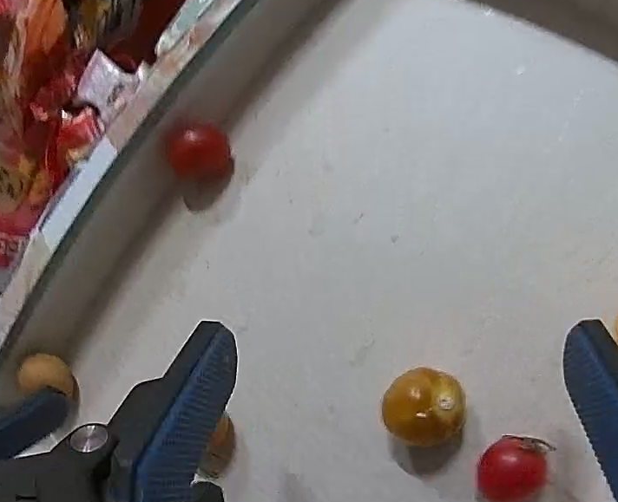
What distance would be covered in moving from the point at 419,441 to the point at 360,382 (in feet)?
0.104

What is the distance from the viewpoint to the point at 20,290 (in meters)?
0.259

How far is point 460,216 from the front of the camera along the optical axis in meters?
0.169

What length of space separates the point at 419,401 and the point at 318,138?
10.6 centimetres

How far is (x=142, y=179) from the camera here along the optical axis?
0.210 metres

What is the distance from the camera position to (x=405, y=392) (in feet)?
0.469

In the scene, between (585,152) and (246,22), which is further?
(246,22)

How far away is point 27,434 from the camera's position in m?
0.172

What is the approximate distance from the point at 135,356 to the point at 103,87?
14.53 inches

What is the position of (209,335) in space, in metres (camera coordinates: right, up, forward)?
(-0.022, -0.019, 0.114)

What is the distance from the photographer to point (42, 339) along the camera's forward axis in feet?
0.705

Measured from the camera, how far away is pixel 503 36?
7.00 inches

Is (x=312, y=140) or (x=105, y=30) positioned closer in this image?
(x=312, y=140)

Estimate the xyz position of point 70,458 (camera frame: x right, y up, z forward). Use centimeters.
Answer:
(-4.0, -3.4, 7.7)

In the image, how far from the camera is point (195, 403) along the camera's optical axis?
0.329ft

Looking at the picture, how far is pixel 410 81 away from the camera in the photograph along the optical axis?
0.189 m

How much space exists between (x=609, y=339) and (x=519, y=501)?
2.40 inches

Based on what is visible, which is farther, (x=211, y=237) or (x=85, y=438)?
(x=211, y=237)

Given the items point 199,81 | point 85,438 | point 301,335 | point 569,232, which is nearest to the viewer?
point 85,438

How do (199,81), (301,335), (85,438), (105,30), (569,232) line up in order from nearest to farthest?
(85,438), (569,232), (301,335), (199,81), (105,30)

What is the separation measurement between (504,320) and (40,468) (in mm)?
132

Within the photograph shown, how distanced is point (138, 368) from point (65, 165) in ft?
1.200

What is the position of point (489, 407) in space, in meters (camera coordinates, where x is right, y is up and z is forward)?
(0.053, -0.049, 0.150)
